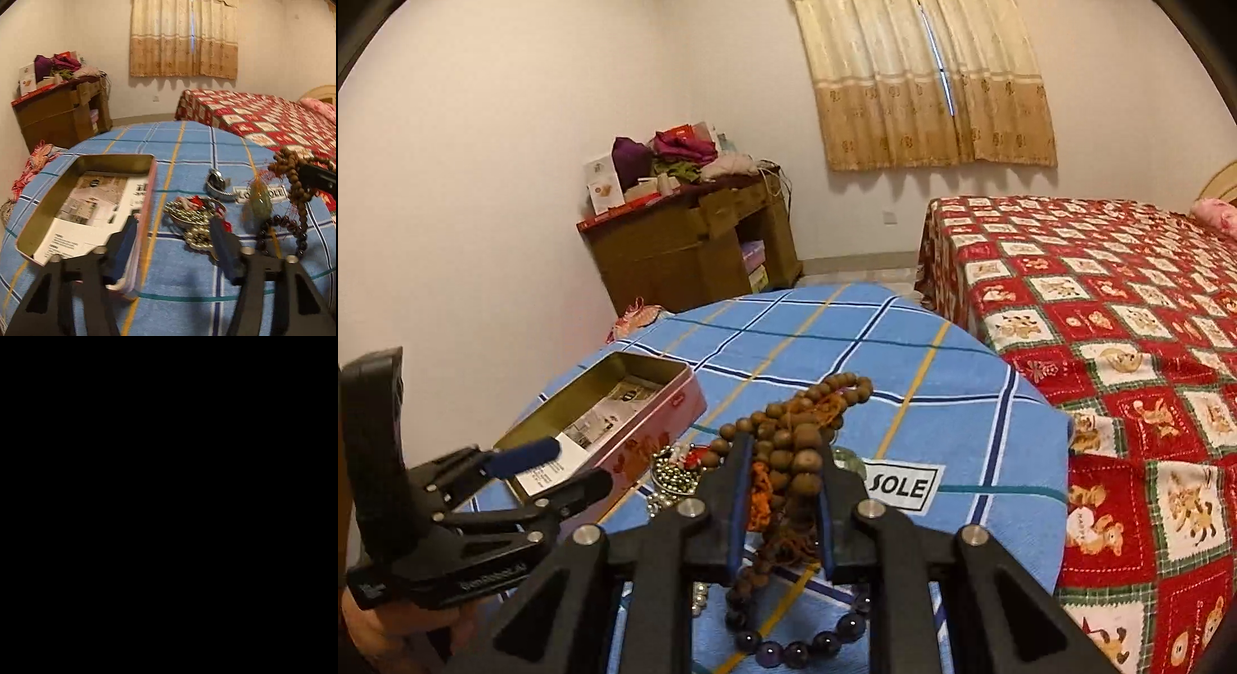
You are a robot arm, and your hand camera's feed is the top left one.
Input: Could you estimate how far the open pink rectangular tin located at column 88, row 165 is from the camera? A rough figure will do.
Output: 10 inches
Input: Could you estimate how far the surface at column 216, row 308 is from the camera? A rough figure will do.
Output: 4 inches
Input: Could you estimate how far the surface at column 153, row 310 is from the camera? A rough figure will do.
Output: 4 inches
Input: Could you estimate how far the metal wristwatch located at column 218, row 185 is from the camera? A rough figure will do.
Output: 9 inches
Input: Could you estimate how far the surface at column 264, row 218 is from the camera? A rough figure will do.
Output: 6 inches
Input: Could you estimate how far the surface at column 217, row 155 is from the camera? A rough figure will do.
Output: 12 inches
